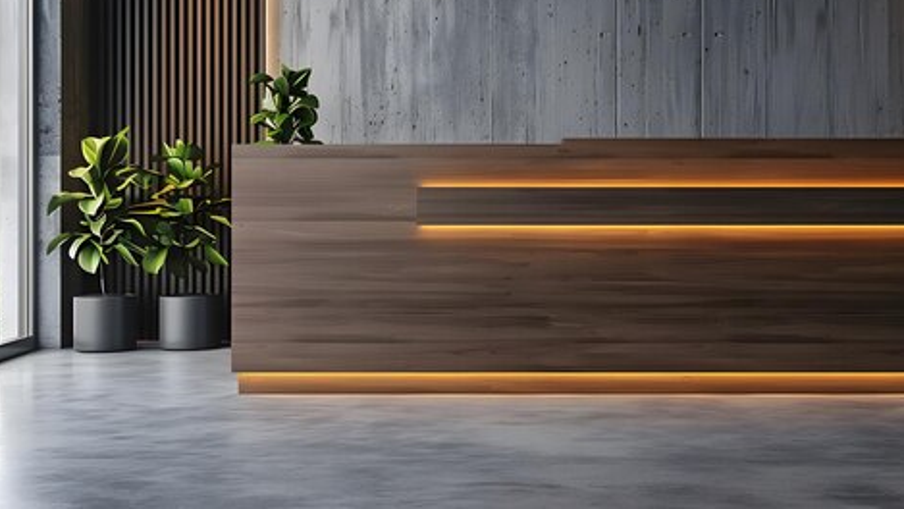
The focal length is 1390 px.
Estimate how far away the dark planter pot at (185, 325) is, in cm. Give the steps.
Edge pixels: (158, 322), (220, 322)
Physical span ≈ 33.5 cm
Apparent span = 220 − 158 = 62 px
Depth = focal length × physical span ÷ apparent span = 1390 × 33.5 ÷ 62 = 751.0 cm
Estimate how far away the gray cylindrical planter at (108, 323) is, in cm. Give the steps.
Edge pixels: (72, 323), (135, 323)
Physical span ≈ 33.4 cm
Apparent span = 135 − 72 = 63 px
Depth = focal length × physical span ÷ apparent span = 1390 × 33.4 ÷ 63 = 736.9 cm
